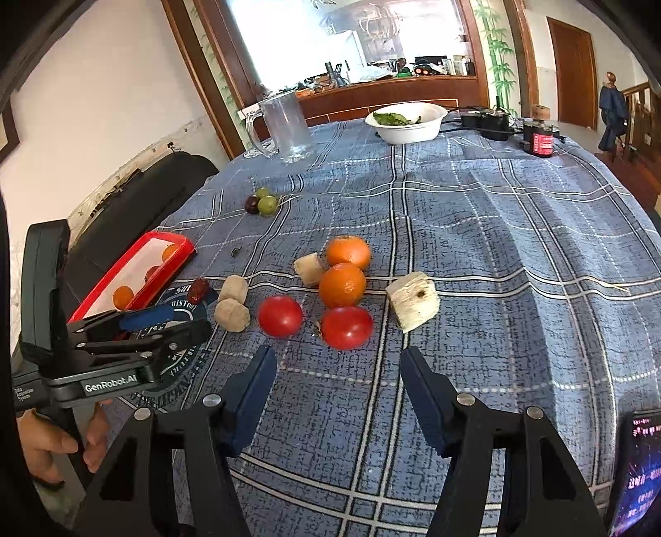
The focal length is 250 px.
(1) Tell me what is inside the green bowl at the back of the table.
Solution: The bowl is white; it holds green leaves.
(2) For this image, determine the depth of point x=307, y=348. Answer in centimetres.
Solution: 17.8 centimeters.
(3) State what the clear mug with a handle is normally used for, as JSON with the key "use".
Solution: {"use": "holding drinks"}
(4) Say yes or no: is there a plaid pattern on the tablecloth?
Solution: Yes, it's plaid.
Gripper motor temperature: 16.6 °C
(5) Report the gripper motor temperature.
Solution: The gripper motor temperature is 16.6 °C.
